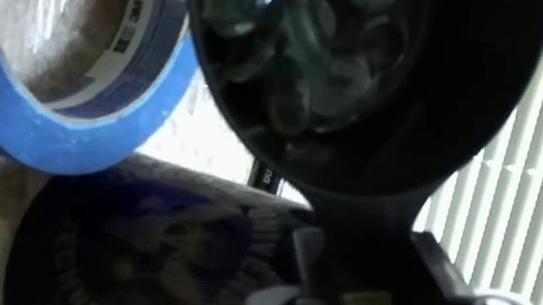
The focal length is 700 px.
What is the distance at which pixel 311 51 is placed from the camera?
6.63 inches

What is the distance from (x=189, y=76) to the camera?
22.8 centimetres

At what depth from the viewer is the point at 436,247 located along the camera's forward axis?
0.513ft

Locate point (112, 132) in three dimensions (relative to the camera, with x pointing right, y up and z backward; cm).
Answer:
(-4.6, 0.6, -20.1)

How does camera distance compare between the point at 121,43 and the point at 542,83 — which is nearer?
the point at 121,43

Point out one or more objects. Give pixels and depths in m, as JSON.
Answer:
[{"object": "black scoop", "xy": [491, 38], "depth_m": 0.162}, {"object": "dark blue mug", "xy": [163, 246], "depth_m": 0.193}]

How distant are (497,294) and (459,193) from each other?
56.8 centimetres

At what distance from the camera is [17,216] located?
0.692 feet

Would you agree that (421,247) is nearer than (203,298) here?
Yes

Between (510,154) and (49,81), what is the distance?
0.533 m

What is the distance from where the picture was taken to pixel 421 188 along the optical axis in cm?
15.5

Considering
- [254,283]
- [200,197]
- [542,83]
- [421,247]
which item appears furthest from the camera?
[542,83]

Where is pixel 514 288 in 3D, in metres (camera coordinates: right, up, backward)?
(0.228, -0.129, -0.665)

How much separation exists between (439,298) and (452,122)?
0.045 metres

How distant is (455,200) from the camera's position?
2.245 feet

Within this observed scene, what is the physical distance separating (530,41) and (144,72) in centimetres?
11.3

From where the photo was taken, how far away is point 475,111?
16.0 centimetres

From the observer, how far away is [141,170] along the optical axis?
222mm
